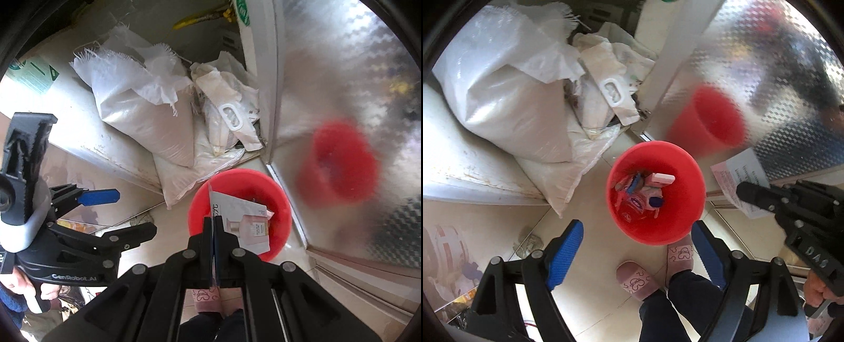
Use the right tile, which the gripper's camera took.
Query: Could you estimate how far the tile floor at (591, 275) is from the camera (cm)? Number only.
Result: 43
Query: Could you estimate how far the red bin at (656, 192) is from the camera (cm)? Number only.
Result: 51
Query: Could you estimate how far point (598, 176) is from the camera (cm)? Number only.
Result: 51
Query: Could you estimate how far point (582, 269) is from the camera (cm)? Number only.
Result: 43
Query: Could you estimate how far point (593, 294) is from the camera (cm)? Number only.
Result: 42
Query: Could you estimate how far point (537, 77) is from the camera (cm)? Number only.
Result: 14
